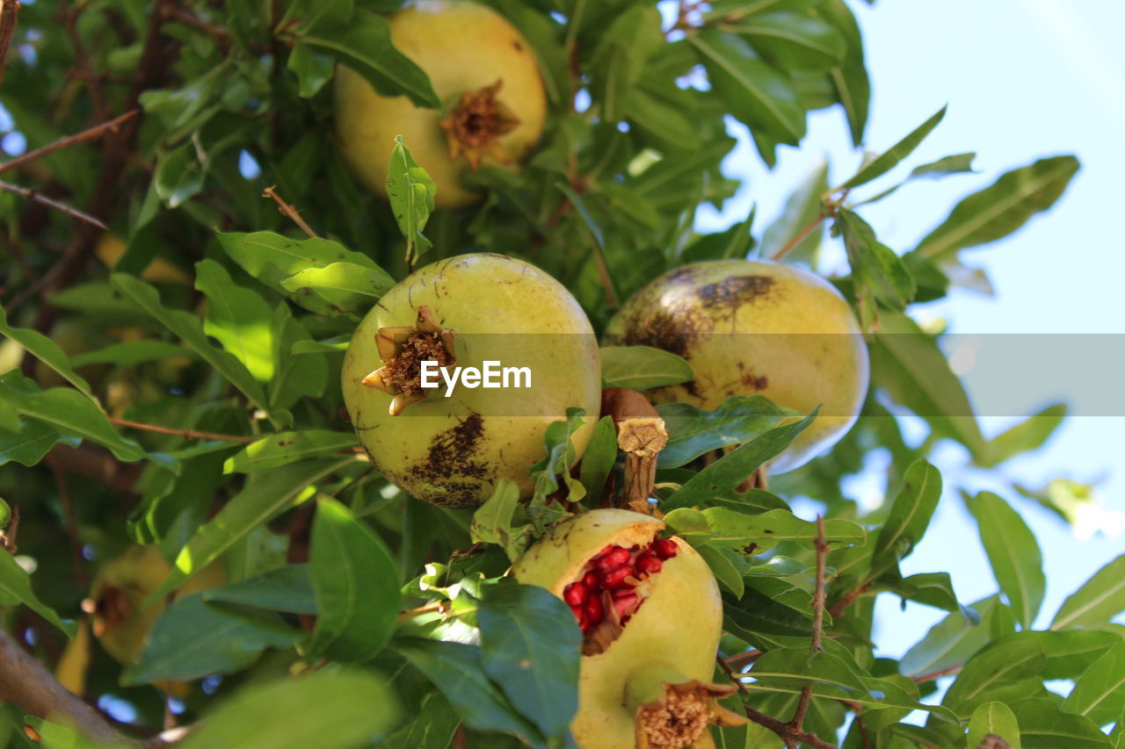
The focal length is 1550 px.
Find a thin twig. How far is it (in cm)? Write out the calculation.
Position in the image: (184, 432)
Edges: (109, 421), (260, 439)
Size in pixels = √((260 - 109)² + (439 - 421)²) = 152 px
Actual size ≈ 5.1 cm
Depth = focal length · actual size / size in pixels = 1550 · 5.1 / 152 = 52.0 cm
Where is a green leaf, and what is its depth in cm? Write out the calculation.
Position in the image: (245, 516)
Edges: (148, 597), (349, 457)
Size in pixels = √((349 - 148)² + (597 - 457)²) = 245 px
Actual size ≈ 7.8 cm
Depth = focal length · actual size / size in pixels = 1550 · 7.8 / 245 = 49.3 cm
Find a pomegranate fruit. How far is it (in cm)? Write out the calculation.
Position in the image: (469, 340)
Edges: (370, 457), (569, 292)
Size in pixels = √((569 - 370)² + (457 - 292)²) = 259 px
Actual size ≈ 7.3 cm
Depth = focal length · actual size / size in pixels = 1550 · 7.3 / 259 = 43.7 cm
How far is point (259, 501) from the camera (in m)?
0.50
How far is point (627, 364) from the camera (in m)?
0.50
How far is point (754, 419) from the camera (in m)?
0.47
